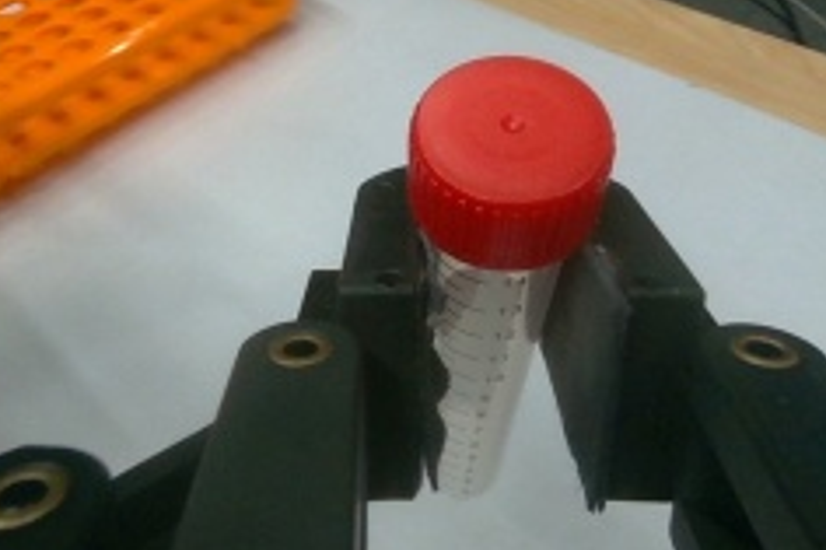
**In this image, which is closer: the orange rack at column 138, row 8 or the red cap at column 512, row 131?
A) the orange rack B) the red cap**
B

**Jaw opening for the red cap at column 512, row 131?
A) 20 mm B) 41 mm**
A

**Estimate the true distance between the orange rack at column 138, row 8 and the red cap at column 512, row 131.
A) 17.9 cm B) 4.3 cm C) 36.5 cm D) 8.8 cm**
C

